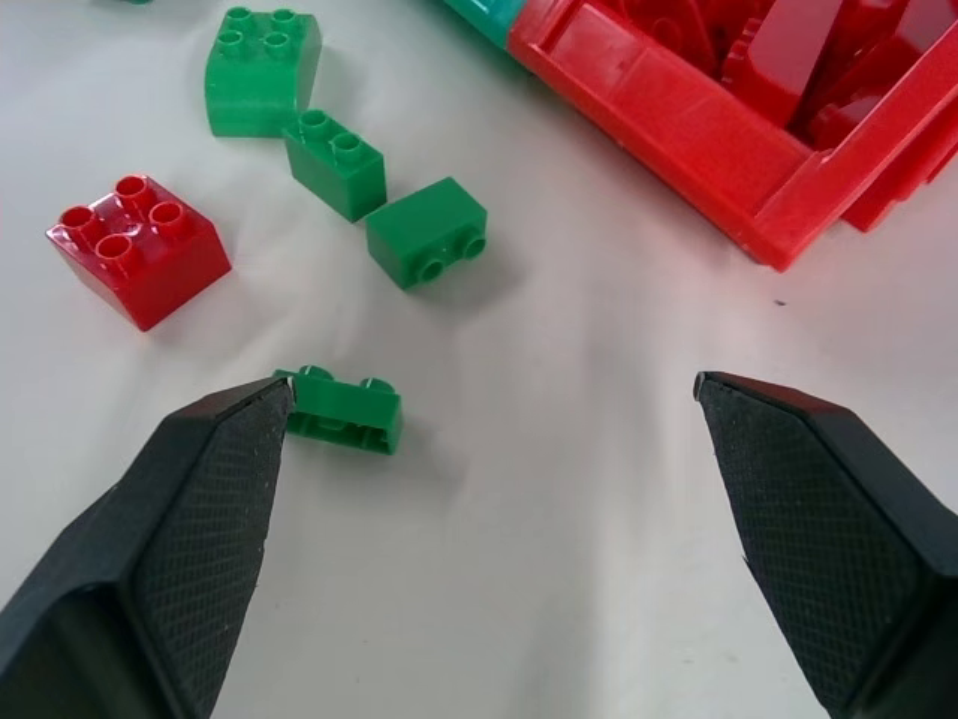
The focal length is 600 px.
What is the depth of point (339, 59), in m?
0.247
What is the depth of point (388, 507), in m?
0.145
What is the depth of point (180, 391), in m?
0.162
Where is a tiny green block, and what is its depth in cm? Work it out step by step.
Location: (343, 412)
Opposite edges: (329, 442), (342, 380)
Span in the image = √((342 − 329)² + (442 − 380)²) = 63 px
Real span ≈ 1.6 cm
Distance = focal length × real span / span in the image = 600 × 1.6 / 63 = 15.2 cm
